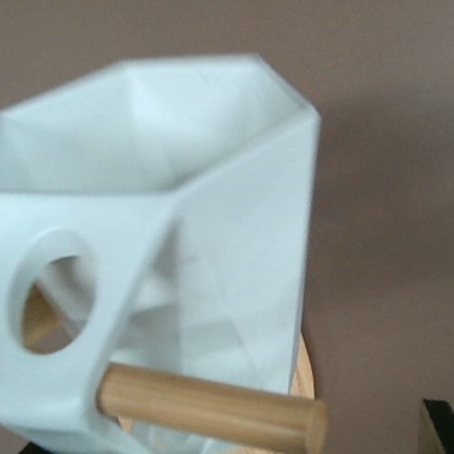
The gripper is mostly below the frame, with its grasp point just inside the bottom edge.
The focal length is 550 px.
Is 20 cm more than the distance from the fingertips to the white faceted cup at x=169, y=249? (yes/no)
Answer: Yes.
